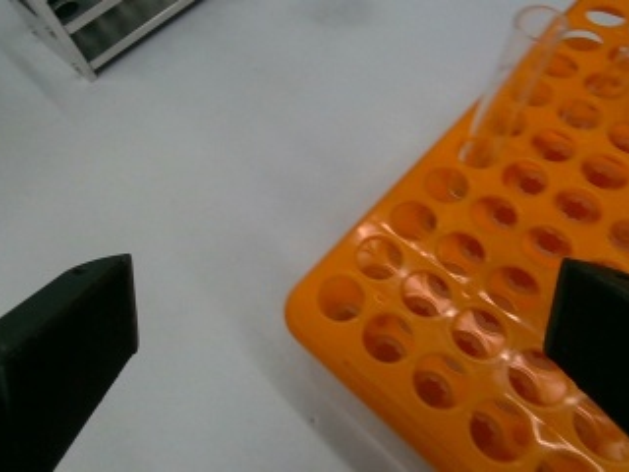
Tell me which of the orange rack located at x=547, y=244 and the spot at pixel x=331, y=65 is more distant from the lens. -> The spot at pixel x=331, y=65 is further.
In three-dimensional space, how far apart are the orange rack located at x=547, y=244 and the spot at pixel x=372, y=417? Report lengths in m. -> I'd say 0.101 m.
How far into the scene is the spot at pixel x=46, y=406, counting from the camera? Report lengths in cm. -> Roughly 6.3 cm.
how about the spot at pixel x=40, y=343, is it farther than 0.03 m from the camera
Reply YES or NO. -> YES
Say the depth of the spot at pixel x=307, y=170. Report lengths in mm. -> I'd estimate 253 mm.
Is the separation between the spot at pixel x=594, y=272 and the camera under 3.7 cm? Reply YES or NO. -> NO
